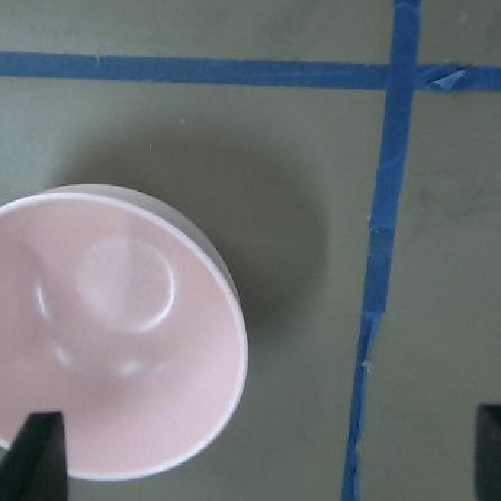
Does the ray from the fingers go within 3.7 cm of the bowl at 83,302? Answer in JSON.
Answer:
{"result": false}
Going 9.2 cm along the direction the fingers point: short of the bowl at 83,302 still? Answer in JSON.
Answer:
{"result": true}
